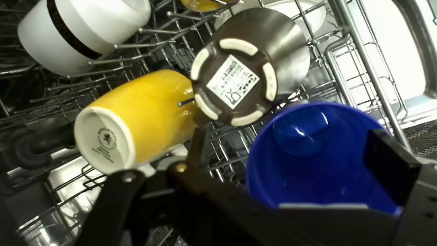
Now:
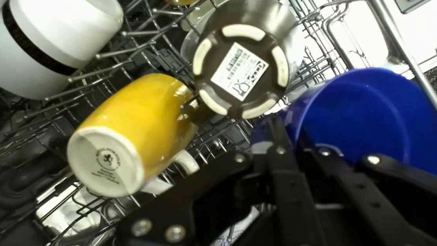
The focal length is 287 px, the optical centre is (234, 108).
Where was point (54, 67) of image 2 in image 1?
[81, 49]
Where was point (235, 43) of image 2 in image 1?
[230, 55]
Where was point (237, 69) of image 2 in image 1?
[230, 79]
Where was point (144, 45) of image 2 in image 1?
[163, 43]
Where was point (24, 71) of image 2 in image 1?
[55, 49]
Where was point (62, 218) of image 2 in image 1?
[72, 187]
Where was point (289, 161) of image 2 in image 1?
on the gripper
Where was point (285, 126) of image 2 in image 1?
moved
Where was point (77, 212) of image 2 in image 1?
[84, 184]
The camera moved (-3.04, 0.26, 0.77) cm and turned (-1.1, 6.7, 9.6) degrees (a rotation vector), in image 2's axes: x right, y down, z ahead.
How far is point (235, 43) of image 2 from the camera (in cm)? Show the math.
Same point in image 1: (230, 55)
Lens distortion: small
Without the rotation = (230, 55) rotated by (1.1, -6.7, -9.6) degrees = (187, 53)
Parallax in x = 187 − 235 = -48 px
Pixels from centre = 187 − 234 = -47 px
Depth = (focal length × move right − pixels from centre × move ahead) / parallax = (287 × (-3.04) − (-47) × 0.77) / (-48) = (-872.48 − (-36.19)) / (-48) = -836.29 / (-48) = 17.4 cm
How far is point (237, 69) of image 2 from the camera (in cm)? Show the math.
Same point in image 1: (230, 79)
Lens distortion: small
Without the rotation = (230, 79) rotated by (1.1, -6.7, -9.6) degrees = (191, 77)
Parallax in x = 191 − 237 = -46 px
Pixels from centre = 191 − 234 = -43 px
Depth = (focal length × move right − pixels from centre × move ahead) / parallax = (287 × (-3.04) − (-43) × 0.77) / (-46) = (-872.48 − (-33.11)) / (-46) = -839.37 / (-46) = 18.2 cm
